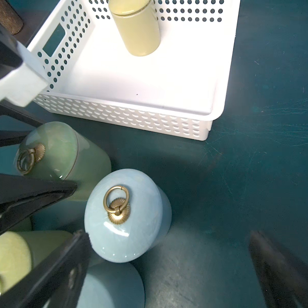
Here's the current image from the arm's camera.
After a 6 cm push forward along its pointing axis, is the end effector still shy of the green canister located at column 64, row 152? yes
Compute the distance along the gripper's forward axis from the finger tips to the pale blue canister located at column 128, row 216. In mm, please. approx. 57 mm
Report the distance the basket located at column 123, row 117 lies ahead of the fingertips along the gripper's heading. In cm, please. approx. 20.0 cm
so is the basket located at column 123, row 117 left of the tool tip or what yes
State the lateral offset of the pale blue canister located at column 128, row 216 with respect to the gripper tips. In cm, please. 3.7 cm to the left
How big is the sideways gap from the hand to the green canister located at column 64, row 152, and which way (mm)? 115 mm to the left
